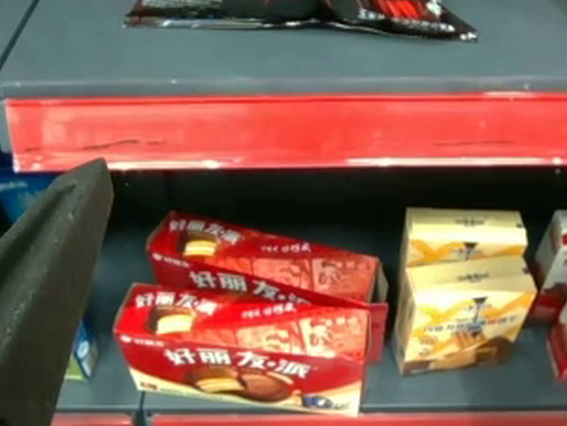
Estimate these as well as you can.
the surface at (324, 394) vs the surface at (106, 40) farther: The surface at (324, 394).
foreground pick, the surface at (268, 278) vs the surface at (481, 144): The surface at (481, 144).
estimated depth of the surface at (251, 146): 36.6 centimeters.
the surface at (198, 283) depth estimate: 66.2 centimeters.
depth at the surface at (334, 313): 61.9 centimeters.
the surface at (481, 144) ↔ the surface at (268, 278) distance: 32.0 centimeters.
